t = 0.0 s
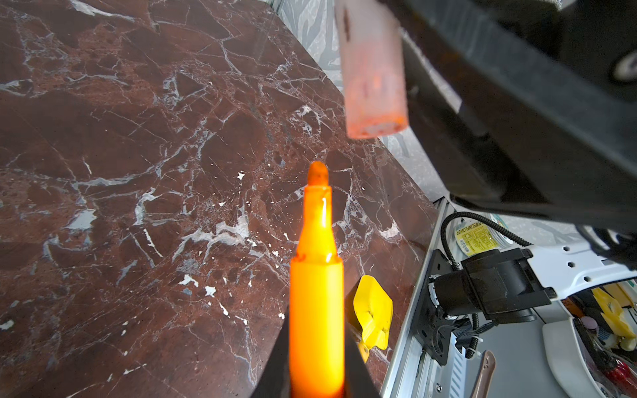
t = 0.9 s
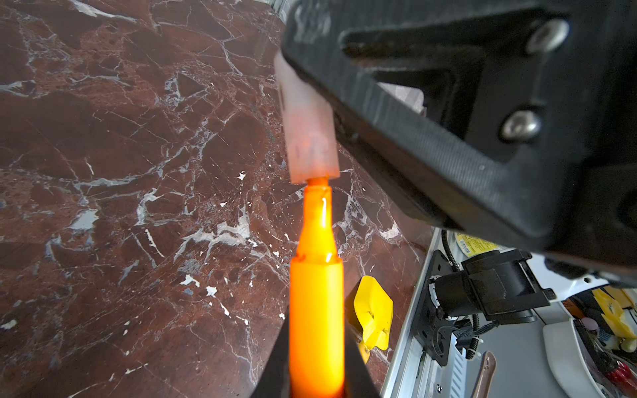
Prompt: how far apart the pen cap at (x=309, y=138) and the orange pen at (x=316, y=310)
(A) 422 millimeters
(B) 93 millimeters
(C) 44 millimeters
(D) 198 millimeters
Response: (C)

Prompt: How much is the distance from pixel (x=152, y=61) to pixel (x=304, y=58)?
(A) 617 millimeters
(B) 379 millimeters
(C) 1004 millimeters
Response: (B)

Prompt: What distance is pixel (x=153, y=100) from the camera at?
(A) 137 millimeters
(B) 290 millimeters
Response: (B)

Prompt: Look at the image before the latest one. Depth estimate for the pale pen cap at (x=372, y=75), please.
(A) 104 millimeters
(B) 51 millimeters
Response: (B)

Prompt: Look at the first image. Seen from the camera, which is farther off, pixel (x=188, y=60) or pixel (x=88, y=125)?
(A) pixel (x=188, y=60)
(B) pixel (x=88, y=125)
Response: (A)

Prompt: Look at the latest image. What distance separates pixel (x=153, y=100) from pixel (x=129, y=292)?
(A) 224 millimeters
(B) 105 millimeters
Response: (A)

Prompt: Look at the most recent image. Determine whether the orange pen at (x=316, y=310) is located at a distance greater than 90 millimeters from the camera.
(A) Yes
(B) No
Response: (B)

